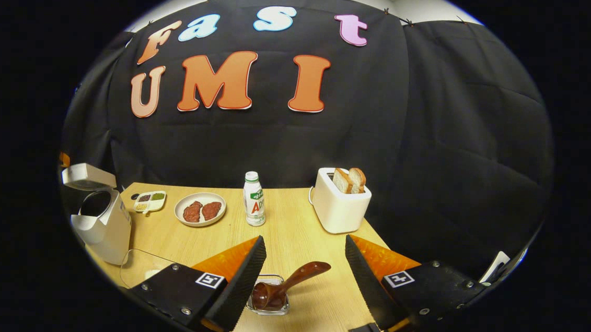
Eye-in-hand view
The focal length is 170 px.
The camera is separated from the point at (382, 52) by 59.6 centimeters.
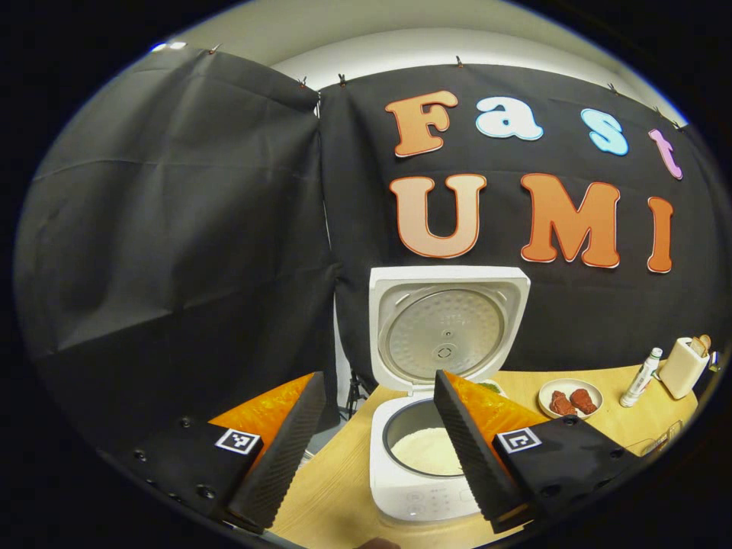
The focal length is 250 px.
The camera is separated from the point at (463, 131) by 66.7 centimeters.
